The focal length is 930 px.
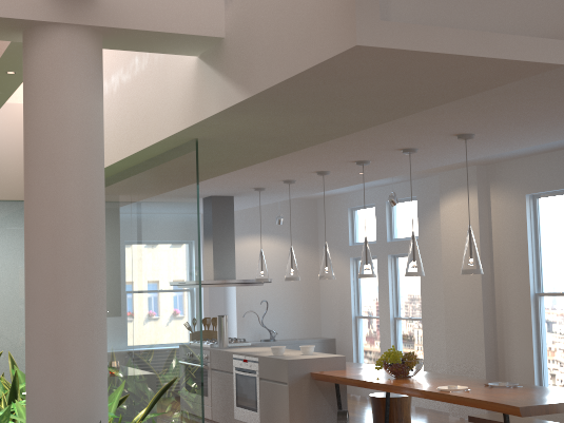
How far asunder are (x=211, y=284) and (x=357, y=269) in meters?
3.07

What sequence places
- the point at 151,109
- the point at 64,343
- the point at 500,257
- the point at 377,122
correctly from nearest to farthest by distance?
the point at 64,343, the point at 377,122, the point at 151,109, the point at 500,257

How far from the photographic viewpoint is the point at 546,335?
9247mm

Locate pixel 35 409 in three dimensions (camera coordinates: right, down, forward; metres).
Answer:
(-0.97, 0.78, 3.67)

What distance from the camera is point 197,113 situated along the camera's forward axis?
14.3 ft

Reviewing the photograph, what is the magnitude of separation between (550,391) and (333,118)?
3196mm

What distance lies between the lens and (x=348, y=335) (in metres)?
12.7

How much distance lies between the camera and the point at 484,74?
3498mm

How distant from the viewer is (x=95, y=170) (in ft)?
12.5

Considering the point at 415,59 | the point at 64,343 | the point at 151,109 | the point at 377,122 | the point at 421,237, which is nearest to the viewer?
the point at 415,59

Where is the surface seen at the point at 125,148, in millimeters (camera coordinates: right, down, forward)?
(-907, -368, 5429)

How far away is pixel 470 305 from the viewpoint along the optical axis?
10022 mm

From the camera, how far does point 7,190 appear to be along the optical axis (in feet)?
25.5

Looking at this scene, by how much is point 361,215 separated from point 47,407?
30.0 ft

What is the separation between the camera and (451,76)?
3518 mm

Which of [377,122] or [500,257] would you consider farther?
[500,257]

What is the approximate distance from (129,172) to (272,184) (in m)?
3.73

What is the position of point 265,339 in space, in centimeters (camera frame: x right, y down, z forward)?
(-24, 177, 1299)

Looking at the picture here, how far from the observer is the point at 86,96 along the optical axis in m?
3.79

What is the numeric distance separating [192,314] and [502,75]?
2109 millimetres

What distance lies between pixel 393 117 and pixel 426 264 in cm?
682

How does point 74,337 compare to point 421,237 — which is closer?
point 74,337
